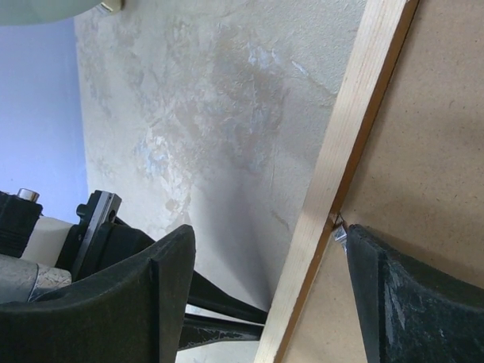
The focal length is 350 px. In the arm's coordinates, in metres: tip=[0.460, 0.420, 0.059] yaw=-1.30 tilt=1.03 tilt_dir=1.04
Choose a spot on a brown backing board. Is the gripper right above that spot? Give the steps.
Brown backing board: at (477, 188)
Spot straight below the gripper: (305, 221)
Gap right in the picture ≈ 0.069 m
Gap up in the picture ≈ 0.025 m
Picture right, in the arm's axes = (cos(yaw), sin(yaw)) = (cos(-1.30), sin(-1.30)) = (0.267, -0.964)
Picture up, in the arm's axes = (-sin(yaw), cos(yaw)) = (0.964, 0.267)
Move = gap right · picture right + gap up · picture up = 0.069 · (0.267, -0.964) + 0.025 · (0.964, 0.267) = (0.043, -0.060) m
New position = tip + move = (0.460, 0.420) + (0.043, -0.060) = (0.503, 0.360) m
Distance to move = √(0.043² + (-0.060)²) = 0.074 m
Lined up (within 0.02 m)? 0.074 ≥ 0.02, so no
